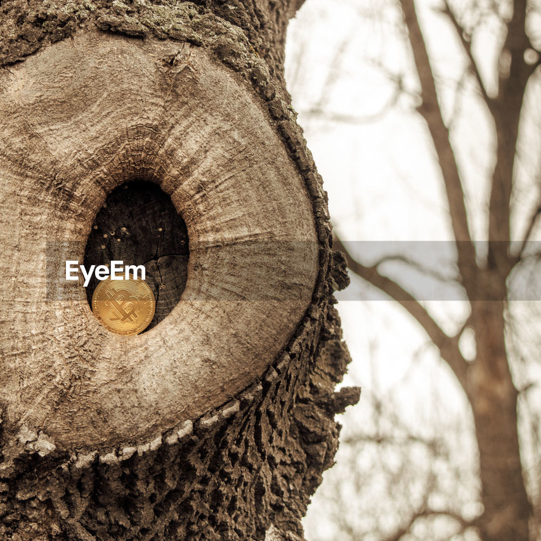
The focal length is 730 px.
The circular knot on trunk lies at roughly 434 millimeters from the camera.
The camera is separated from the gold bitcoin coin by 472 millimeters.
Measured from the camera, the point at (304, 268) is 454 millimeters away.
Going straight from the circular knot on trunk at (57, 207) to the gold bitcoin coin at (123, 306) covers 80 millimeters.
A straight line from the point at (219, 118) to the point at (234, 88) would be 25 millimeters long.
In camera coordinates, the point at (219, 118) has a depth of 448 millimeters.
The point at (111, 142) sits 436 millimeters from the camera.
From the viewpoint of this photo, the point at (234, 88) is 456 millimeters away.
